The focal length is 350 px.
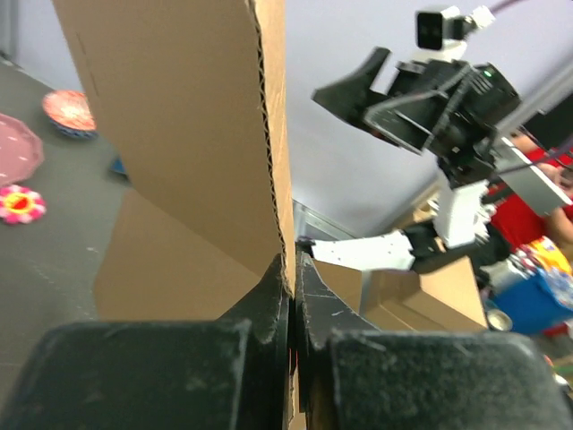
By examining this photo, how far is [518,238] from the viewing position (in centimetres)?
151.2

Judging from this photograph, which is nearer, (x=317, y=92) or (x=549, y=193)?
(x=317, y=92)

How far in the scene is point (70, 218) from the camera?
618 millimetres

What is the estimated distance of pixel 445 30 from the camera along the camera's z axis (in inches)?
14.98

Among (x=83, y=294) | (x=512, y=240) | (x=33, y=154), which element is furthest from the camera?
(x=512, y=240)

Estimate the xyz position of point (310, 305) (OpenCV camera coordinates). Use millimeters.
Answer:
(5, 23, 89)

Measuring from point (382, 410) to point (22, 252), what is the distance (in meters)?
0.673

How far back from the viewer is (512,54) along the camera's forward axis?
68.6cm

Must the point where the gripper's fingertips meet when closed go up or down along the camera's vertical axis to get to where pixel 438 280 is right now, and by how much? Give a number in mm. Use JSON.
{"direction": "down", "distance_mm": 122}

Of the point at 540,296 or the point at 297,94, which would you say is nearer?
the point at 297,94

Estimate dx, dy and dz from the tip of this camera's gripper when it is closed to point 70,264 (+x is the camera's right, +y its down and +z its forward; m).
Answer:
(-0.365, 0.062, 0.421)

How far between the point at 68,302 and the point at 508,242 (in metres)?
1.621

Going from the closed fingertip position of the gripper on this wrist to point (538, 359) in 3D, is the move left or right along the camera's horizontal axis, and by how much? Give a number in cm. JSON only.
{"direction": "right", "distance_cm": 2.2}

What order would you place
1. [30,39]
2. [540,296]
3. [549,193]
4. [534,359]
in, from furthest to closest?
1. [540,296]
2. [549,193]
3. [30,39]
4. [534,359]

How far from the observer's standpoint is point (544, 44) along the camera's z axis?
66.6 centimetres

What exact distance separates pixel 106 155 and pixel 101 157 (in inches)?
0.49

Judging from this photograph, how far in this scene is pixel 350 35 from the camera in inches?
26.69

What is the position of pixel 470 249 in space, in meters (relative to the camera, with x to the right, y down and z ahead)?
(0.341, 0.064, 0.660)

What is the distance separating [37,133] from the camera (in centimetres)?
68.6

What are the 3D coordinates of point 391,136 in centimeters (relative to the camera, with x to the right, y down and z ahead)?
(10.2, -8.0, 35.4)

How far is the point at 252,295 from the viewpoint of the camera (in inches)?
3.82

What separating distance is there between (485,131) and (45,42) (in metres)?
0.909

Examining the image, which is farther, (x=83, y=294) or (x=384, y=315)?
(x=384, y=315)

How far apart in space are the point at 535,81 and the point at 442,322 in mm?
538

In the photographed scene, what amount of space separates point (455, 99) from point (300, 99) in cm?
47.4

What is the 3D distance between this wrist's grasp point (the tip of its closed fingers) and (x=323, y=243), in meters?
0.526

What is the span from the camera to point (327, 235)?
97.3 cm
